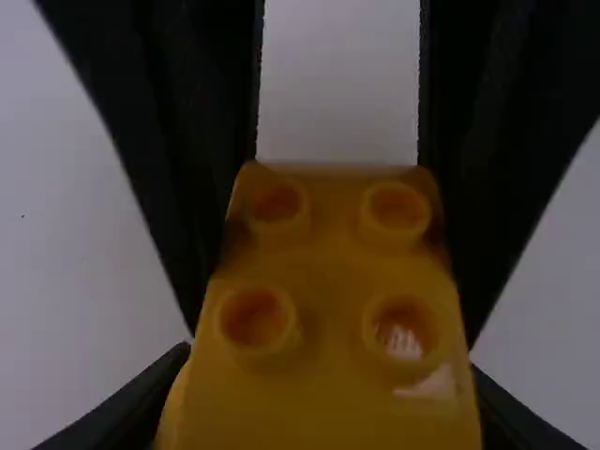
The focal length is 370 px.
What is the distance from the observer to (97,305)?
0.367 feet

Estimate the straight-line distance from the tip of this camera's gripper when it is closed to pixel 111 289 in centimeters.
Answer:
6.8

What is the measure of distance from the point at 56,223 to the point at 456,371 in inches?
5.52

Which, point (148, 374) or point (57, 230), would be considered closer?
point (148, 374)

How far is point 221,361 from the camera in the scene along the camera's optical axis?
0.135 ft

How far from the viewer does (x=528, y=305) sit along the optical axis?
11.4cm

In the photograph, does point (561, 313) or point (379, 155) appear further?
point (379, 155)

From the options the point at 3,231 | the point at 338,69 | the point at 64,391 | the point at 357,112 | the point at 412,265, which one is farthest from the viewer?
the point at 338,69

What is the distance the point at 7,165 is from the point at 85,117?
0.121 feet

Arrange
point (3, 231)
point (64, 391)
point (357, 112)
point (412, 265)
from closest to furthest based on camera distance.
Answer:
point (412, 265), point (64, 391), point (3, 231), point (357, 112)

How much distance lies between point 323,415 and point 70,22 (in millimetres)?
46

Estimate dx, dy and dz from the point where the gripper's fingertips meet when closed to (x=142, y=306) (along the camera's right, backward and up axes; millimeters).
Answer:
(-52, -17, 11)

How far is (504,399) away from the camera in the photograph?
2.45 inches

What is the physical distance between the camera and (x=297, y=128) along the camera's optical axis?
0.162 metres

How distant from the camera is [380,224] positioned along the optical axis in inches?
2.03

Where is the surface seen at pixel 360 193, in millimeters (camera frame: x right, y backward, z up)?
(8, -55, 5)

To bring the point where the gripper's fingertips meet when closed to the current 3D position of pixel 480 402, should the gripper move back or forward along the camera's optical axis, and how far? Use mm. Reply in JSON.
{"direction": "back", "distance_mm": 34}

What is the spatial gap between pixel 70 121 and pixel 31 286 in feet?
0.276

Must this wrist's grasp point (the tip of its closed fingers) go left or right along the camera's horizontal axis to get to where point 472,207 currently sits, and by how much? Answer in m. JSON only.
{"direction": "right", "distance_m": 0.020}

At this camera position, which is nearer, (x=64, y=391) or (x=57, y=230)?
(x=64, y=391)

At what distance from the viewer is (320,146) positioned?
6.13 inches

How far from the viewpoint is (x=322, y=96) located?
177 millimetres

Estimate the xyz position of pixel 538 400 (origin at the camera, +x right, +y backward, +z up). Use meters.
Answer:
(0.062, -0.098, -0.046)

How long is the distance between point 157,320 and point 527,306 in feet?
0.375

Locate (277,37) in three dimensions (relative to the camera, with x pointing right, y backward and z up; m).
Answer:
(-0.018, -0.209, 0.109)

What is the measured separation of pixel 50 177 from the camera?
5.63 inches

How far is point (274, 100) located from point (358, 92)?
42mm
